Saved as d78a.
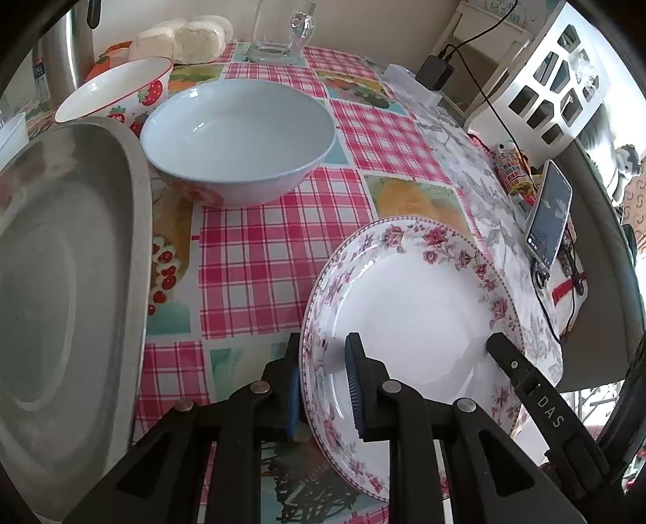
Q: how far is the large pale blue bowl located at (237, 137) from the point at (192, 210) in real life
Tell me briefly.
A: Roughly 58 mm in a straight line.
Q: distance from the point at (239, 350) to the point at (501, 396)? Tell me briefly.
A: Roughly 192 mm in a straight line.
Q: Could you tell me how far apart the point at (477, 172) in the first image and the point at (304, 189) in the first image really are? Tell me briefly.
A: About 278 mm, straight-line.
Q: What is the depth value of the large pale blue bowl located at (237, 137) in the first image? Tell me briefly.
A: Looks like 141 mm.
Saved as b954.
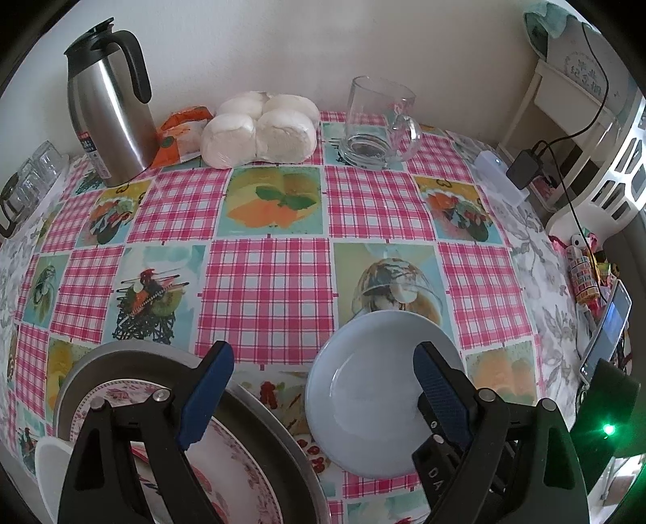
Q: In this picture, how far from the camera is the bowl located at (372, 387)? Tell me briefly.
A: About 172 mm from the camera.
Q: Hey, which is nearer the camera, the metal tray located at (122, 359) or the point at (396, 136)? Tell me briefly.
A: Should be the metal tray located at (122, 359).
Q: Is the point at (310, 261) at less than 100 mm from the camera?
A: no
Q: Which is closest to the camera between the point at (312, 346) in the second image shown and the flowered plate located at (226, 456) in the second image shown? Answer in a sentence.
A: The flowered plate located at (226, 456) in the second image shown is in front.
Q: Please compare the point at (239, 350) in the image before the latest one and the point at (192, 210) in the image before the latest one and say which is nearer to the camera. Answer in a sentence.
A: It looks like the point at (239, 350) in the image before the latest one is nearer.
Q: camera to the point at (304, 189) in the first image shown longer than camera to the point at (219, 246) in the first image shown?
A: yes
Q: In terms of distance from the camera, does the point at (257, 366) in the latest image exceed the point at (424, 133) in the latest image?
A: no
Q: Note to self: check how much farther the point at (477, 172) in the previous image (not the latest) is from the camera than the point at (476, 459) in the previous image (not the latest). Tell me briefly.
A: Around 242 mm deeper.
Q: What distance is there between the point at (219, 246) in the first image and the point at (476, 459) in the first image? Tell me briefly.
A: Close to 157 mm.
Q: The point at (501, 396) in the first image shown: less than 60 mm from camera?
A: no
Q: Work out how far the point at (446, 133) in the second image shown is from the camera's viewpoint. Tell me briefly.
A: Close to 394 mm.
